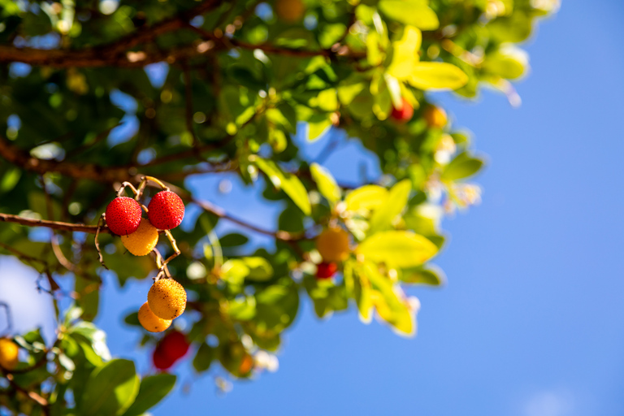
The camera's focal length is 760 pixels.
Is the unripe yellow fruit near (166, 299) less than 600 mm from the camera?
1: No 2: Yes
2
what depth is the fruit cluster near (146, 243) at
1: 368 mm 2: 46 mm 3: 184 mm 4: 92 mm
1
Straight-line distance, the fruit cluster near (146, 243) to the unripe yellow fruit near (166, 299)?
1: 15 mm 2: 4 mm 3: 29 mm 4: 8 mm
3
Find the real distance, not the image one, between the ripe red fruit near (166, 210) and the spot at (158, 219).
6 mm
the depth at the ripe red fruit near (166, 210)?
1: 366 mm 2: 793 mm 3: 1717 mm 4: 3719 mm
1
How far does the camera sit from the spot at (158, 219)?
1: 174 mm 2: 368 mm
2
